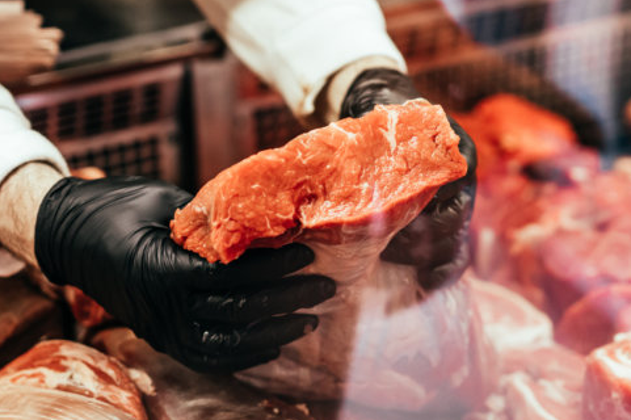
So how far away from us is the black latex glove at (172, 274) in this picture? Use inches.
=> 39.7
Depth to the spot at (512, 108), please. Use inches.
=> 59.8
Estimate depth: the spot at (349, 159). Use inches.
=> 38.3
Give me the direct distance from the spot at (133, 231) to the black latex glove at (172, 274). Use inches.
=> 1.7
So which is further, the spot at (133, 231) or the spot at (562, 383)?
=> spot at (562, 383)
